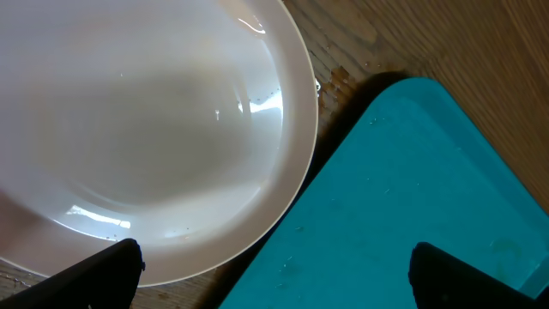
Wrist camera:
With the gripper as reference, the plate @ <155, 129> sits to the left.
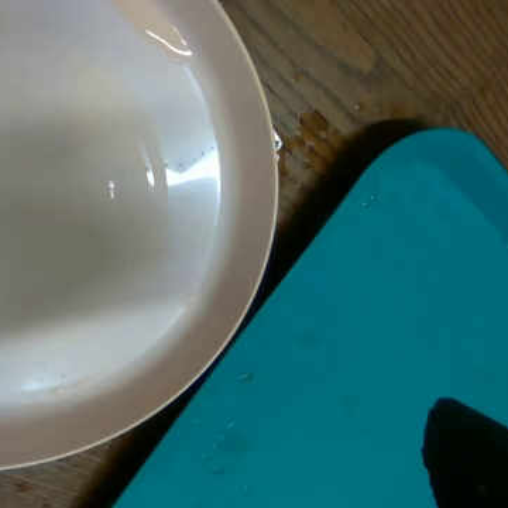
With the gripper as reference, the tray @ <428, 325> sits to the right.
